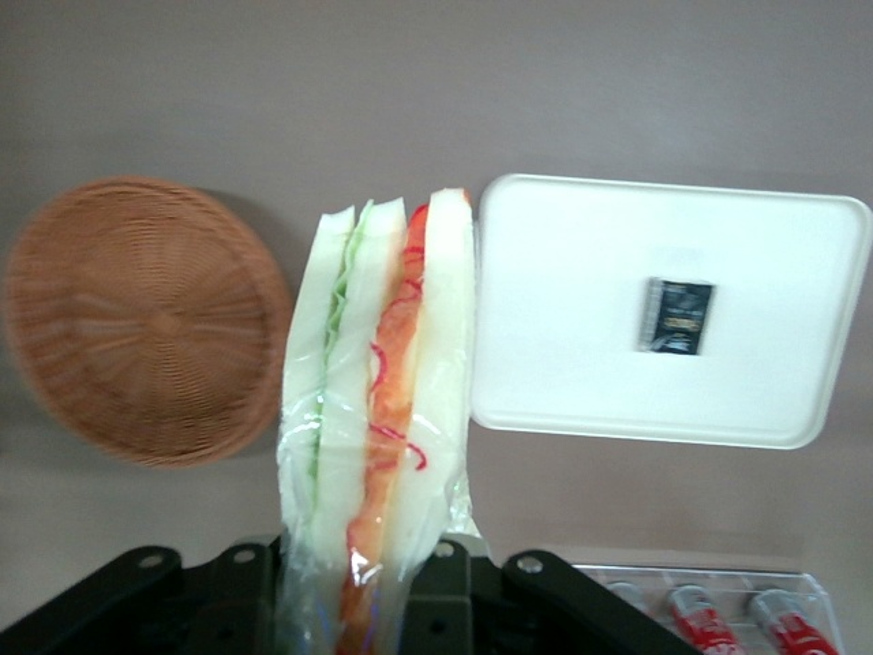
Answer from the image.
- Is it false or true that the small dark packet at <678, 314> lies on the side of the sandwich opposite the left?
- True.
- Where would you grab the round reddish-brown basket at <137, 321>, its right or left side, to pull it out toward the nearest side edge of the image?
- Left.
- Suppose the robot spins its wrist half a turn around the camera's viewing axis. Would the small dark packet at <678, 314> then appear left or right of the sandwich?
- Left.
- Would the sandwich need a longer hook than the small dark packet at <678, 314> to pull it in to the camera?
- No.
